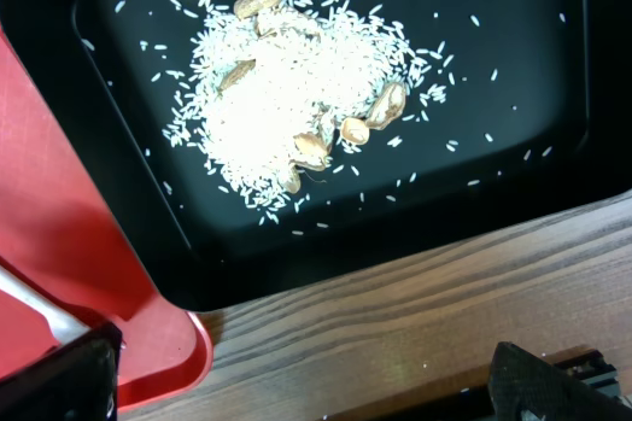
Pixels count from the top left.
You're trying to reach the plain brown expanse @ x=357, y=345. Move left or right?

right

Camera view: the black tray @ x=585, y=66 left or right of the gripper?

right

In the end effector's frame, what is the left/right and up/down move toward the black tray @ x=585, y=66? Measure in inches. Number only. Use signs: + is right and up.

(5.8, 2.3)

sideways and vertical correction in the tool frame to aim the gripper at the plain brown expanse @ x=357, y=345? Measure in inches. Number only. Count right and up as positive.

(1.6, -5.3)

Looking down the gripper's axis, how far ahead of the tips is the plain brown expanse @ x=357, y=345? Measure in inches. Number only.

6.0

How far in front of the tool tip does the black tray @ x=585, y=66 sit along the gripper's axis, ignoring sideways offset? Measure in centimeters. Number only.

14.6

